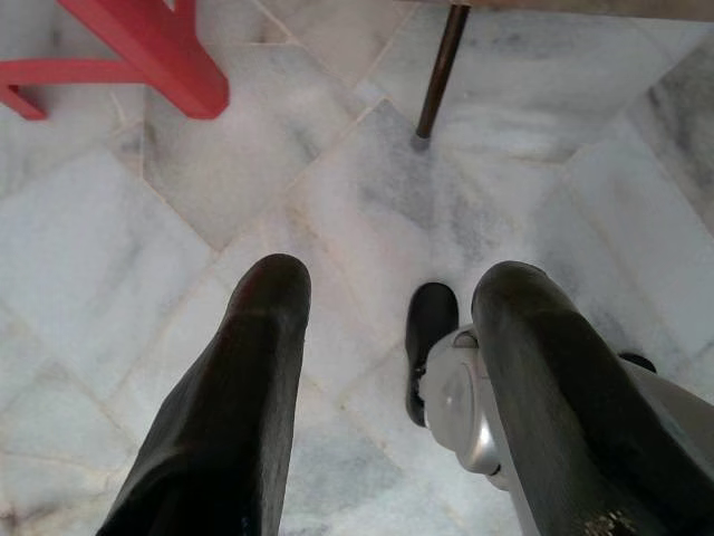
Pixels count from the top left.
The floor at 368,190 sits 0.658 m from the camera.
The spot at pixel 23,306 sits 0.691 m from the camera.
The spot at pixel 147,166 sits 0.682 m from the camera.
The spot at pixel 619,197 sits 0.641 m from the camera.
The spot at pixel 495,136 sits 0.651 m from the camera.
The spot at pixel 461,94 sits 0.655 m from the camera.
